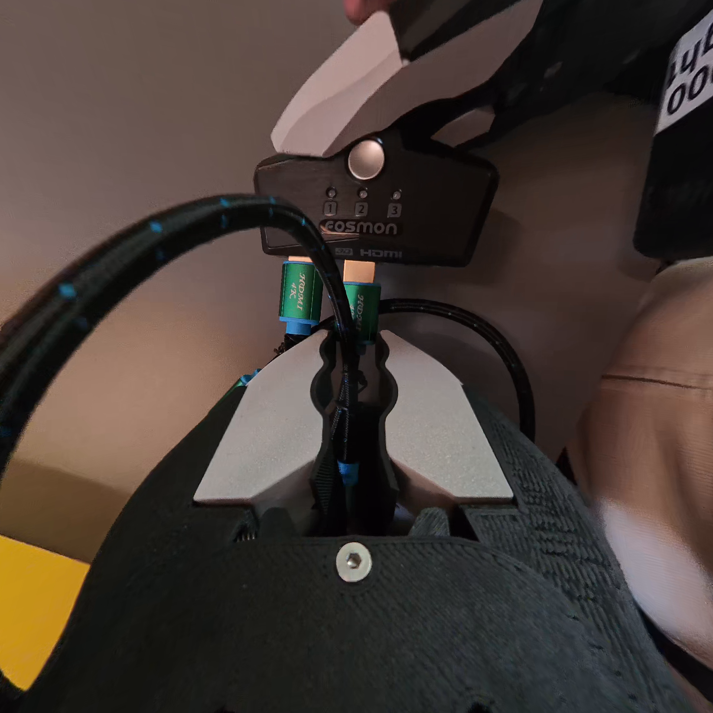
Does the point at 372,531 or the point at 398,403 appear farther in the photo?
the point at 372,531

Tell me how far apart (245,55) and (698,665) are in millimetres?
513

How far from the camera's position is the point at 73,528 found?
0.539 feet

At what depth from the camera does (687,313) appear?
0.168 meters

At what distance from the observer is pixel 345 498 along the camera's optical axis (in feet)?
0.479

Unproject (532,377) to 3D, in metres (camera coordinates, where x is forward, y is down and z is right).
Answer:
(0.172, 0.012, 0.101)

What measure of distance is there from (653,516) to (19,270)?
1.245ft

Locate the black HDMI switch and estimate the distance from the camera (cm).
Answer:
[374, 208], 11.8 cm

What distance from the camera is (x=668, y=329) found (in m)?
0.170

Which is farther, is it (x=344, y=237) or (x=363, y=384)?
(x=363, y=384)

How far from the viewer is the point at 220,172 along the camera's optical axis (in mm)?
172

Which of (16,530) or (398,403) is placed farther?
(16,530)

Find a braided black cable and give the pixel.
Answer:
(116,262)

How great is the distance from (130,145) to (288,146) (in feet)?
0.408

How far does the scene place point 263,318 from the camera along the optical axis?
170 mm

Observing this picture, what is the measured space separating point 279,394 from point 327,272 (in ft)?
0.138

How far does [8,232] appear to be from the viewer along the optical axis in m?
0.168

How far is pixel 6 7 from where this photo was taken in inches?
6.78

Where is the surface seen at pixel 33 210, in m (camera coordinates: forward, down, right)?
(0.169, -0.083, -0.183)
